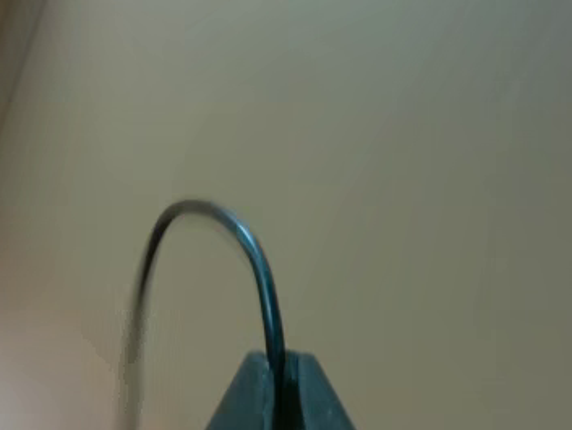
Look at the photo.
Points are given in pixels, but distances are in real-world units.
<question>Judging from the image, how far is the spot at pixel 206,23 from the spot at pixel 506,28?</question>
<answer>Roughly 36.3cm in a straight line.</answer>
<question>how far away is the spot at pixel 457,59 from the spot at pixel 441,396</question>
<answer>approx 32.6cm</answer>
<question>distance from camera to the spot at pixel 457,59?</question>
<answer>Estimated at 50.5cm.</answer>
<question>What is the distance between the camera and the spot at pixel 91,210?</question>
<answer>Approximately 78.0cm.</answer>
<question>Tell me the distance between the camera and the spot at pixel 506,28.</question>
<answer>48.3cm, roughly.</answer>
